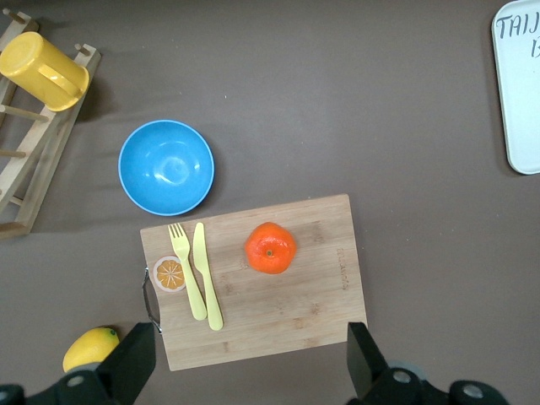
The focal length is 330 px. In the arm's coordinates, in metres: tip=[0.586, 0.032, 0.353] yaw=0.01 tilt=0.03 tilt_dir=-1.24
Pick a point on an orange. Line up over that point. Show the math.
Orange: at (271, 245)
Going straight down, the gripper lands at: (263, 224)
Offset right in the picture: about 0.010 m
Offset up in the picture: about -0.025 m
Picture right, in the arm's axes = (cos(yaw), sin(yaw)) = (cos(0.01), sin(0.01)) = (1.000, 0.010)
Picture up, in the arm's axes = (-sin(yaw), cos(yaw)) = (-0.010, 1.000)
Move = offset right * picture right + offset up * picture up = 0.010 * (1.000, 0.010) + (-0.025) * (-0.010, 1.000) = (0.010, -0.025) m
New position = tip + move = (0.586, 0.032) + (0.010, -0.025) = (0.596, 0.007) m
Length of the move = sqrt(0.010^2 + (-0.025)^2) = 0.027 m
Lined up to begin with (within 0.02 m)? 0.027 >= 0.02, so no
